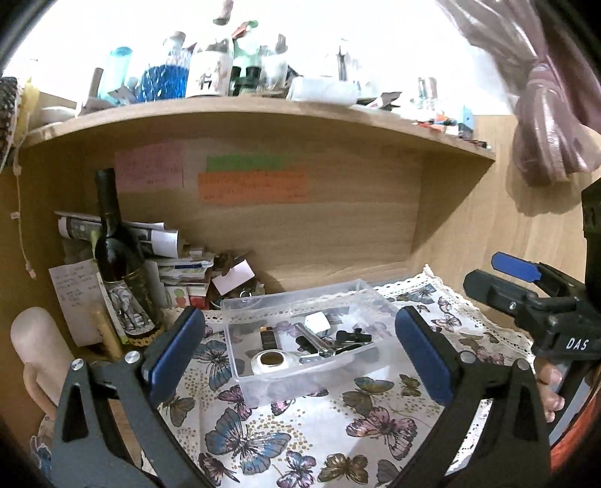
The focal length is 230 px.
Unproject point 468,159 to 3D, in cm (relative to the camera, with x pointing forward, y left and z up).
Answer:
(36.9, -35.3, 17.5)

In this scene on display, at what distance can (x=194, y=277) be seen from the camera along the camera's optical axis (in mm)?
321

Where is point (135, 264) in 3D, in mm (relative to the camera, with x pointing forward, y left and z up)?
(232, 204, -26)

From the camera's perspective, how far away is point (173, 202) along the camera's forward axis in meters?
0.378

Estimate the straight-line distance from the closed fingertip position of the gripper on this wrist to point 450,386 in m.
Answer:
0.093

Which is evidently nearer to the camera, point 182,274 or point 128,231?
point 128,231

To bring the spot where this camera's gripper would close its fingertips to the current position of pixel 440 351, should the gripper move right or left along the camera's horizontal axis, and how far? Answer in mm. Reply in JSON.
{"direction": "right", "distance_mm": 52}

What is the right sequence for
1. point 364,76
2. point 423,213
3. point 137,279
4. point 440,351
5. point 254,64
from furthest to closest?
point 423,213 → point 364,76 → point 254,64 → point 137,279 → point 440,351

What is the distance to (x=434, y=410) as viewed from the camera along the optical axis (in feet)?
0.687

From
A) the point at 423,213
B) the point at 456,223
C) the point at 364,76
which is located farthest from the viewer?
the point at 423,213

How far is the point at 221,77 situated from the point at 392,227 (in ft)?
1.604

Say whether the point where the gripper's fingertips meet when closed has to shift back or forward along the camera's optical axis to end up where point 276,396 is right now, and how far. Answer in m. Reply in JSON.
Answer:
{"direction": "forward", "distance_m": 0.104}

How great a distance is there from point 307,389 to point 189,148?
42.3cm

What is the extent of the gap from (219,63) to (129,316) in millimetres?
321

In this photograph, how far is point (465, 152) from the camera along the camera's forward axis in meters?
0.294

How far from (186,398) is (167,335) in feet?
0.779

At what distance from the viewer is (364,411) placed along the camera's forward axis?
227 mm

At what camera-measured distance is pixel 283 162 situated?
0.416 meters

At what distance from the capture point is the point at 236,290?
40.0cm

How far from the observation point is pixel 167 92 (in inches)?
6.94

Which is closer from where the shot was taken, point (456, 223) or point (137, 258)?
point (137, 258)

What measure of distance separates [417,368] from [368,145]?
1.517 feet

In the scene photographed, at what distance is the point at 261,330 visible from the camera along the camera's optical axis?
1.192ft

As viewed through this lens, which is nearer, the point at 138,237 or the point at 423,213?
the point at 138,237

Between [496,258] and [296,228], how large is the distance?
0.365 m

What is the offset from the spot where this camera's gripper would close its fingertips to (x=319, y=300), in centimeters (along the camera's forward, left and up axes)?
(27.3, -3.3, -6.7)

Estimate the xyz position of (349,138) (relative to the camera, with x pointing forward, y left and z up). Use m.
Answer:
(0.385, -0.088, 0.190)
